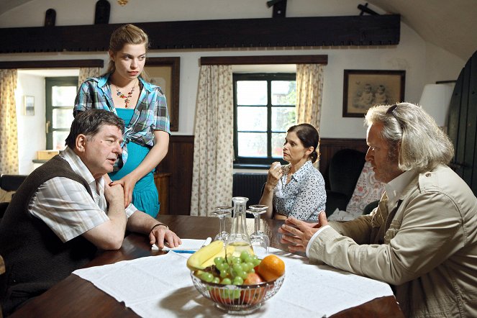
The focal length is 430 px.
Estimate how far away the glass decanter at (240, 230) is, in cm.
131.1
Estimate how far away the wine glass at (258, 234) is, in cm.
146.9
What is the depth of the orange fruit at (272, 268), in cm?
103.7
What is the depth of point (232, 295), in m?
0.988
